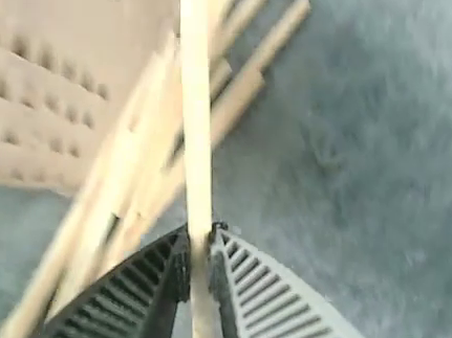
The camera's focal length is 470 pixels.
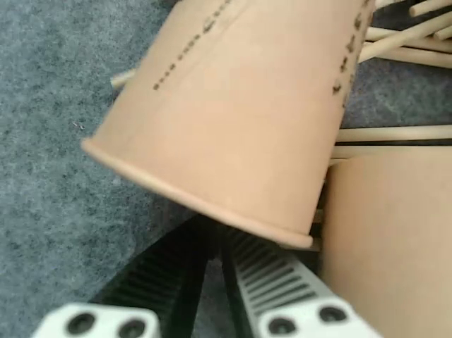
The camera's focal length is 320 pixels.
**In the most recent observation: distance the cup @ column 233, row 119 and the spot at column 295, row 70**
2.0cm

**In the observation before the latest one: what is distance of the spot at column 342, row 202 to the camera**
22.4cm

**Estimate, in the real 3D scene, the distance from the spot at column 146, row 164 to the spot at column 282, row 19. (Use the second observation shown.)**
4.6cm

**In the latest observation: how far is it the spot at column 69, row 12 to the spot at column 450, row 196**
17.5cm

